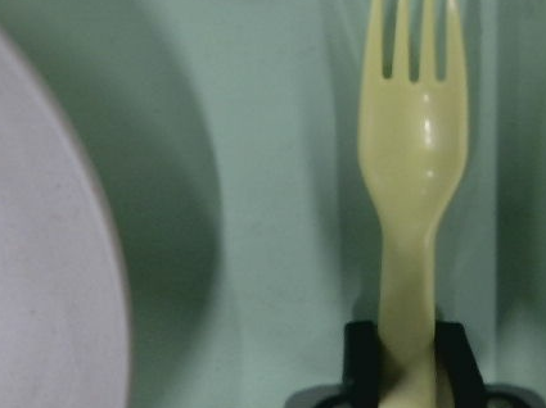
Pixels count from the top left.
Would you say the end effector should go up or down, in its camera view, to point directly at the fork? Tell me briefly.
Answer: Shift up, then it points at the fork.
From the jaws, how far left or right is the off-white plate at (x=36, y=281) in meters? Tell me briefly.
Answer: Probably 0.092 meters to the left.
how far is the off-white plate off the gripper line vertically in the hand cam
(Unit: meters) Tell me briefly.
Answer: I'd say 0.026 meters up.
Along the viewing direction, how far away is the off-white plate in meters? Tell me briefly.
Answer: Roughly 0.147 meters.
